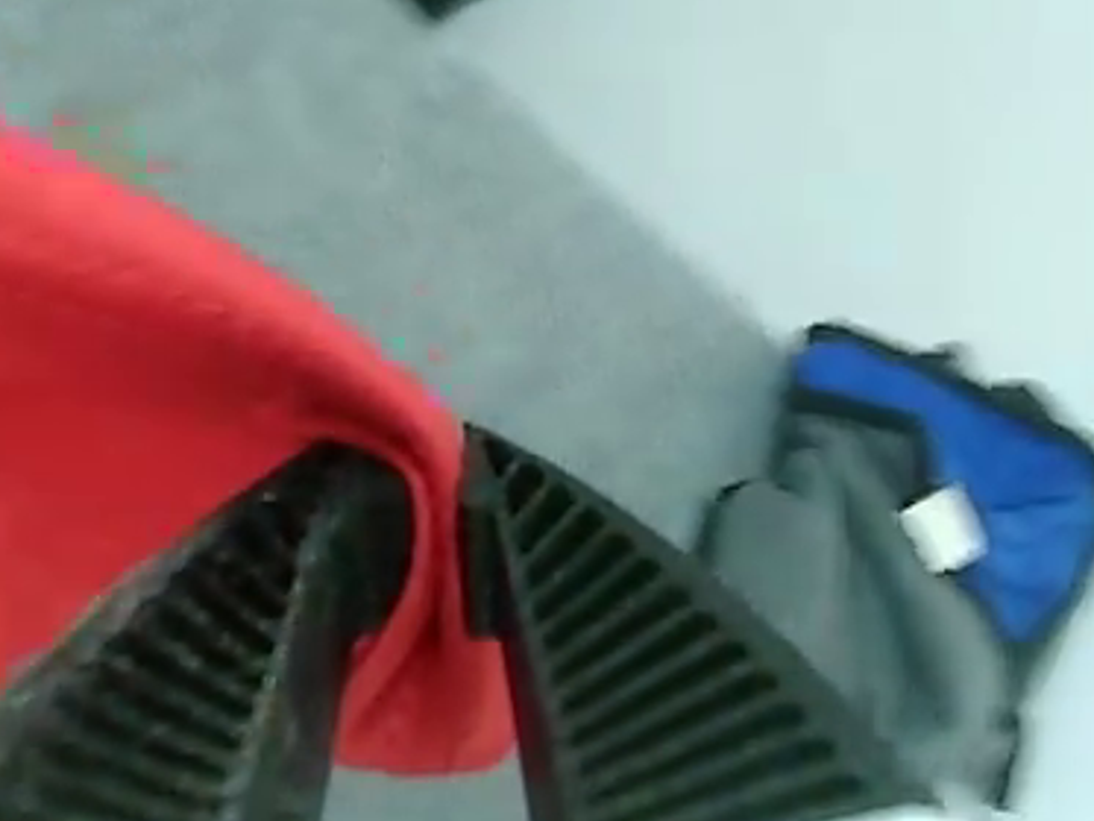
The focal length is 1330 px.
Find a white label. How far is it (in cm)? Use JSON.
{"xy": [942, 529], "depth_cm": 45.1}
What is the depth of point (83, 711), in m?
0.090
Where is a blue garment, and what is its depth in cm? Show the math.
Pixel: (1028, 473)
Edges: (865, 338), (1082, 580)
Size in pixels = sqrt((1082 - 865)^2 + (580 - 338)^2) = 325 px
Physical size: about 11.5 cm
Distance = focal length * physical size / size in pixels = 1330 * 11.5 / 325 = 47.1 cm
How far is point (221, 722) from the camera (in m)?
0.090
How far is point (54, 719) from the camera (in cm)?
8.9
